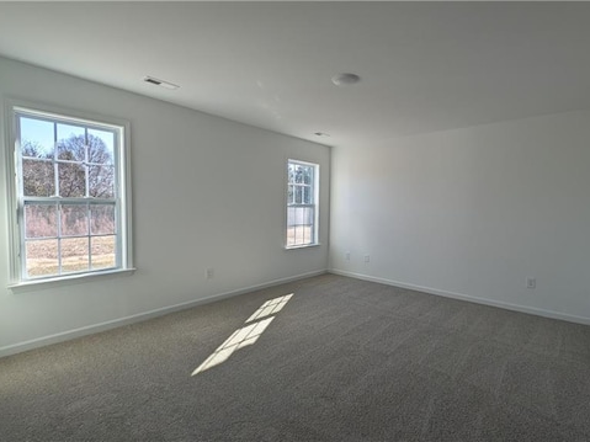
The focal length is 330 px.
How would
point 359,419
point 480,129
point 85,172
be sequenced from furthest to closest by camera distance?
point 480,129 → point 85,172 → point 359,419

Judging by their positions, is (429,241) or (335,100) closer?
(335,100)

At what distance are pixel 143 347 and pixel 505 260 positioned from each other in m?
4.15

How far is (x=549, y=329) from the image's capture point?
3.26m

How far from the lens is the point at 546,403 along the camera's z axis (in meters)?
2.04

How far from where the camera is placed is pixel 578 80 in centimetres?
255

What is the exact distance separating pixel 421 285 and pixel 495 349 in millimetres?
1904

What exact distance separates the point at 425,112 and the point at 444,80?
941mm

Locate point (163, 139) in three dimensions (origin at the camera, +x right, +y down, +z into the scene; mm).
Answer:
(-1410, -883, 3674)

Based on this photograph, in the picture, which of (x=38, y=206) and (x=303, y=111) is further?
(x=303, y=111)

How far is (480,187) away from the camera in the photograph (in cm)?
410

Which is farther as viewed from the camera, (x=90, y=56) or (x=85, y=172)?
(x=85, y=172)

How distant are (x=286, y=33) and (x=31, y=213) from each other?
2.60 m

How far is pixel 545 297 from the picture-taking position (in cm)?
365

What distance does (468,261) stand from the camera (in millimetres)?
4236

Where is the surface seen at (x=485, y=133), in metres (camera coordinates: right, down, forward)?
(2.47, -1.13, 4.02)

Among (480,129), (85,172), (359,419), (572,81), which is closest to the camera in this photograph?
(359,419)

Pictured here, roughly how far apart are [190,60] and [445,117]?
2.85 m

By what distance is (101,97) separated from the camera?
3.23m

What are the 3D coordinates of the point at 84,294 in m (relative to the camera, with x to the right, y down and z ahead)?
(-1.95, 0.69, 3.23)

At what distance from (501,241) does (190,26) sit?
4.06 meters

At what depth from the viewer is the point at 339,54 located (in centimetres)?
232

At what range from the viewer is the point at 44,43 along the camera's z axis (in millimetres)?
2432
